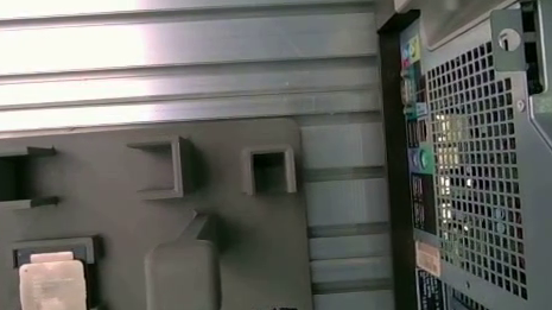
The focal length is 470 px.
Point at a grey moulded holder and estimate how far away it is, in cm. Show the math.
Pixel: (267, 165)
Opposite edges: (242, 171), (294, 169)
Apparent span = sqrt((294 - 242)^2 + (171 - 169)^2) = 52 px
Physical span: about 3.2 cm
Depth = focal length * physical span / apparent span = 470 * 3.2 / 52 = 28.9 cm
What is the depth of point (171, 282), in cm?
18.6
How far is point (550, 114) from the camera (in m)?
0.180
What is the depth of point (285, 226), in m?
0.328
